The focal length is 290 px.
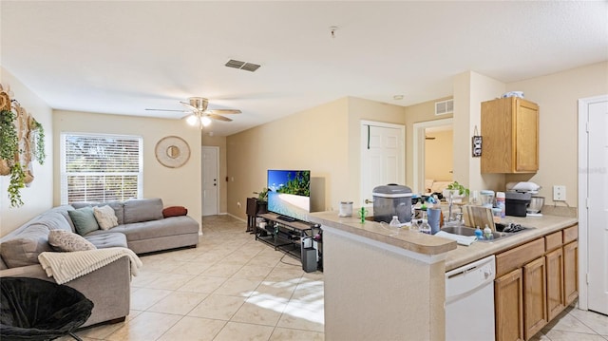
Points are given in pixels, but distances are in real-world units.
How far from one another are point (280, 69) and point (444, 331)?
2495mm

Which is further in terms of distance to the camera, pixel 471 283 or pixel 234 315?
pixel 234 315

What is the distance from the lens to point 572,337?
2271mm

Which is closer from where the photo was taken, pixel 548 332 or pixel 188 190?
pixel 548 332

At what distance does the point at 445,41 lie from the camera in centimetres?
223

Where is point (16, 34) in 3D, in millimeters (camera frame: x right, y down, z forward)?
(-2123, -1003, 2113)

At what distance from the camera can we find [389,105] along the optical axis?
438cm

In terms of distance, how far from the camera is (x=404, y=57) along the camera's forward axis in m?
2.56

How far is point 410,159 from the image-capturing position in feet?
14.6

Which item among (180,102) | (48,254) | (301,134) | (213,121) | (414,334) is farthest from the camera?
(213,121)

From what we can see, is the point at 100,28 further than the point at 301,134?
No

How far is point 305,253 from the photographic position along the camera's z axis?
3.75 meters

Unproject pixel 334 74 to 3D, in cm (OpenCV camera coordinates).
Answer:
(33, -101, 302)

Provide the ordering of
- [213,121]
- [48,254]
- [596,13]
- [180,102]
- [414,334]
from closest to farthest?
[414,334] → [596,13] → [48,254] → [180,102] → [213,121]

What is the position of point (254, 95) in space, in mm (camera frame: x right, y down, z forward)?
(-670, -1008, 3842)

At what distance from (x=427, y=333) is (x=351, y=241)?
24.5 inches

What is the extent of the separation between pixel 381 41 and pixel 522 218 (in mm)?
2130

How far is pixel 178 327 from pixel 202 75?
2410mm

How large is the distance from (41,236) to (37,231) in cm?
20

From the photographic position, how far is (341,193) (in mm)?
4051

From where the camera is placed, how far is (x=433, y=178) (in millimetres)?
7211

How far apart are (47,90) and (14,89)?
0.60 metres

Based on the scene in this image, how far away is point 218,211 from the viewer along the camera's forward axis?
8539 millimetres
